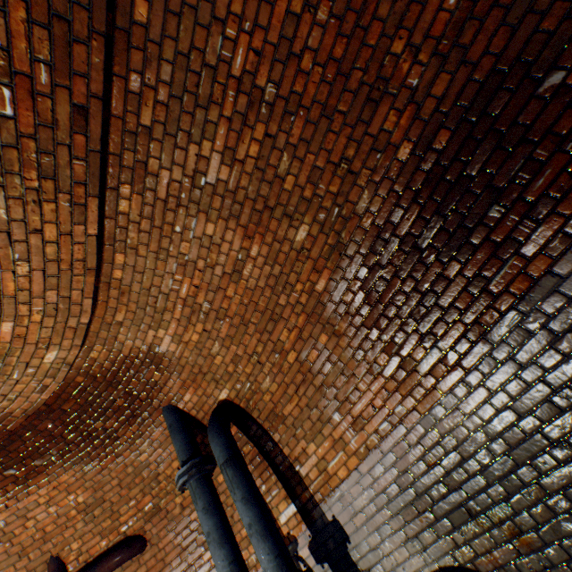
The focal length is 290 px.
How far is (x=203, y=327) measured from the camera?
3354 millimetres

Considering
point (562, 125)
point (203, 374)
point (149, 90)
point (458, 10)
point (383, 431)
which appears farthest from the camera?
point (203, 374)

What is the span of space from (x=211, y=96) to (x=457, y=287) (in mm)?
2308

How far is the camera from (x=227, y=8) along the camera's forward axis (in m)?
1.92

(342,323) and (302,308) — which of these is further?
(302,308)

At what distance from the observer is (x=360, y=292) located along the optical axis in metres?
2.55

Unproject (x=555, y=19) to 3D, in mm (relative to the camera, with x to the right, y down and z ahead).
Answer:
(1448, -1434, 1537)

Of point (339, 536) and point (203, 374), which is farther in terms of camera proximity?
point (203, 374)

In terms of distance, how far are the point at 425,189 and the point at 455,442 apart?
1892 millimetres

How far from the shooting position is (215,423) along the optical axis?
10.9 ft

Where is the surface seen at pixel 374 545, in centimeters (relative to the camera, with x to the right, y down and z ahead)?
(82, 240, 264)

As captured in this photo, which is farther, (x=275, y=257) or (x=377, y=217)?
(x=275, y=257)

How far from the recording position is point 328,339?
286cm

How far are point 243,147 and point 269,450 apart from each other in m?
3.37

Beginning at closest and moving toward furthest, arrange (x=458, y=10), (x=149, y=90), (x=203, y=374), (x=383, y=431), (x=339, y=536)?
(x=458, y=10) → (x=149, y=90) → (x=383, y=431) → (x=339, y=536) → (x=203, y=374)

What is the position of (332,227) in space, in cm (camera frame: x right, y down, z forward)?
(40, -51, 251)

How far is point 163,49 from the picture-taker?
1.97 m

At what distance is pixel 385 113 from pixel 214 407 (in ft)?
12.2

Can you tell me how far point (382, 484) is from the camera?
2.60 meters

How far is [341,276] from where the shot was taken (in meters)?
2.61

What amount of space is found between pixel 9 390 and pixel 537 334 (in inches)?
178

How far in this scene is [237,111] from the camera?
224 centimetres

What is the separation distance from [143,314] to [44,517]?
315 centimetres
